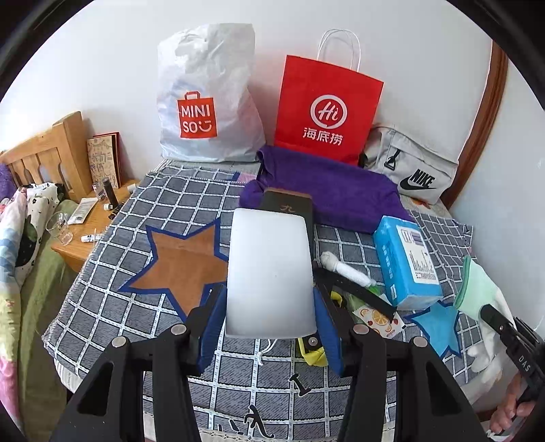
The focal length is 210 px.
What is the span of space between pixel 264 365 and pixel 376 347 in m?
0.188

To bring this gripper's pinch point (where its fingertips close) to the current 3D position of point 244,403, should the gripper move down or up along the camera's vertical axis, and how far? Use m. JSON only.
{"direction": "down", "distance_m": 0.148}

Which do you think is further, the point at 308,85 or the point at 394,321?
the point at 308,85

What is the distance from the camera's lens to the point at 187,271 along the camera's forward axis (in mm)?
274

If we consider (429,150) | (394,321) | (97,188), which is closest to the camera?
(394,321)

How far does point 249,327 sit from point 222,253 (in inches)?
8.22

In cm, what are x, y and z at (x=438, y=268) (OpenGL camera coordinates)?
(36.3, -7.0, -33.8)

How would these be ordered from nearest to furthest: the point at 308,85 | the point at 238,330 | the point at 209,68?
the point at 238,330 → the point at 209,68 → the point at 308,85

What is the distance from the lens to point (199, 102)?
1.067ft

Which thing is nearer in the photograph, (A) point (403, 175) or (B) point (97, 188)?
(A) point (403, 175)

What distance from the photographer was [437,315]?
266 millimetres

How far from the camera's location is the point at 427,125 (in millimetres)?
474

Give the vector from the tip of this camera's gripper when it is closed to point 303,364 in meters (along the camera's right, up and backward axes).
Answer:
(0.041, -0.118, -0.083)

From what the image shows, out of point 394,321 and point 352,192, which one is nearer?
point 394,321

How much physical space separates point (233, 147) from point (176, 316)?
14.09 inches

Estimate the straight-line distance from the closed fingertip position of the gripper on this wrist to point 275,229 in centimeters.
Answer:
4.0

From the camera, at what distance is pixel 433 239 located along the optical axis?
1.352ft

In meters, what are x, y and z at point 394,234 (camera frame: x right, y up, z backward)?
(0.208, 0.003, -0.305)

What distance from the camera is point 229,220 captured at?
1.148ft

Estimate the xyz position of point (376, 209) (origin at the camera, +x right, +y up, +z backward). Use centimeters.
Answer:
(24.3, 6.1, -42.8)

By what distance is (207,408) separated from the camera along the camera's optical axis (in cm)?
15.9

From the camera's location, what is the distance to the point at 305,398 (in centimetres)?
18.4

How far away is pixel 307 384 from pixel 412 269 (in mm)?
222

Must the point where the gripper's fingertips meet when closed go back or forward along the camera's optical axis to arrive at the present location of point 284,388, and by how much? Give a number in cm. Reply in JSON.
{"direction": "forward", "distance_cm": 6.0}

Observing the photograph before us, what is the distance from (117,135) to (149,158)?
0.558ft

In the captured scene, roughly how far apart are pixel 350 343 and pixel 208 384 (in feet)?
0.643

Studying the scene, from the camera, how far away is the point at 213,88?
30.8 cm
